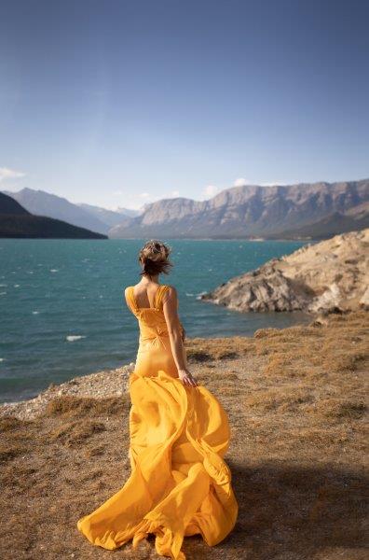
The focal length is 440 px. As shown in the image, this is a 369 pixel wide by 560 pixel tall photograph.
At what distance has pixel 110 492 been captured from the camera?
7.34 m

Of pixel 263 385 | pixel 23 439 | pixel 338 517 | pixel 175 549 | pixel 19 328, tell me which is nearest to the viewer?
pixel 175 549

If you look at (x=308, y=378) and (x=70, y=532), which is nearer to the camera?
(x=70, y=532)

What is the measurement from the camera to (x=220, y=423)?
621cm

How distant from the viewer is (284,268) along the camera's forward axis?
51281 mm

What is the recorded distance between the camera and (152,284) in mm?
6133

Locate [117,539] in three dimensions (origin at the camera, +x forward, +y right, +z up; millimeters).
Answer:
(5762, -872, -3397)

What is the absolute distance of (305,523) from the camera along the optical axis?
6219mm

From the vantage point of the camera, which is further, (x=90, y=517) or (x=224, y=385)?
(x=224, y=385)

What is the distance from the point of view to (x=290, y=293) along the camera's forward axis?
44.8m

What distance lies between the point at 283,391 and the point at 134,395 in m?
6.80

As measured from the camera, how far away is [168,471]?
5891mm

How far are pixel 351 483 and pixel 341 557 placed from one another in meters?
2.03

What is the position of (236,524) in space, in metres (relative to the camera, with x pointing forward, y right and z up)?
(6.27, 0.74, -3.47)

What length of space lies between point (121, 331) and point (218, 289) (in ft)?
69.1

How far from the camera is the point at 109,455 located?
8812 millimetres

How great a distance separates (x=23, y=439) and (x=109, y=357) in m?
16.0

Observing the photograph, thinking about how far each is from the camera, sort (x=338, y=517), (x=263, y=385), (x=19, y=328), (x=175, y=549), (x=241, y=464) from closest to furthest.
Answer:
(x=175, y=549) → (x=338, y=517) → (x=241, y=464) → (x=263, y=385) → (x=19, y=328)

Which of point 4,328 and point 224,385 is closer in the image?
point 224,385

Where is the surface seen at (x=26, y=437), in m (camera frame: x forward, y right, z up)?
(9.94, -3.57, -3.54)

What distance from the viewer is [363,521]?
20.3 ft

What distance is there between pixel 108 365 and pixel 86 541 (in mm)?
18315

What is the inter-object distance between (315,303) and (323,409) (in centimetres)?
3334
